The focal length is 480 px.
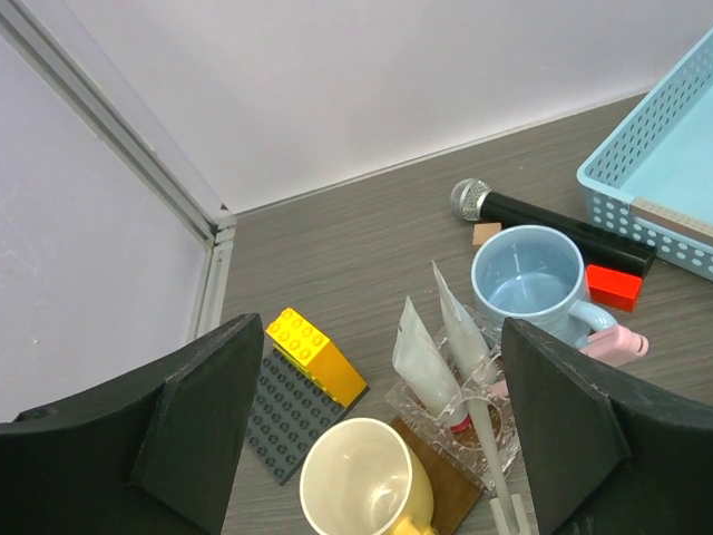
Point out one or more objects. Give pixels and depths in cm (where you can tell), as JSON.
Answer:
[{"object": "clear holder", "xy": [451, 418]}, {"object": "yellow mug", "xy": [357, 483], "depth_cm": 38.5}, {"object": "light blue mug", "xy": [527, 273], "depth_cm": 45.7}]

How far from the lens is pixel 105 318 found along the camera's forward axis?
57.8 cm

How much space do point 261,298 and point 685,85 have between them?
56.8 cm

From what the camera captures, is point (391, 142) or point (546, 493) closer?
point (546, 493)

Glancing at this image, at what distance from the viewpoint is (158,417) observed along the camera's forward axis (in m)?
0.086

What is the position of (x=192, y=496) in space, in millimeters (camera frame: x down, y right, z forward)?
(47, -33, 100)

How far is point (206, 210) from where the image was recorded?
783 mm

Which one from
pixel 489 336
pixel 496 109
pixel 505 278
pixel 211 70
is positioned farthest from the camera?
pixel 496 109

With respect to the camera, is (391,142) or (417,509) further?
(391,142)

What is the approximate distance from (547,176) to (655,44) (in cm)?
22.4

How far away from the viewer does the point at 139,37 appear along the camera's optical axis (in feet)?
1.898

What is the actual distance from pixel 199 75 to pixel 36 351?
1.200 feet

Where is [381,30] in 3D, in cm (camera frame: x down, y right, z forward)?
(-28.3, 3.1, 57.3)

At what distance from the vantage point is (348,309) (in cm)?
57.4

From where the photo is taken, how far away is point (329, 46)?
1.926 ft

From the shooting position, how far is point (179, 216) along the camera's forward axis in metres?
0.761

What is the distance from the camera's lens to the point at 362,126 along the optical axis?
67.2 cm

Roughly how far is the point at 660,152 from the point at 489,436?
0.424 m
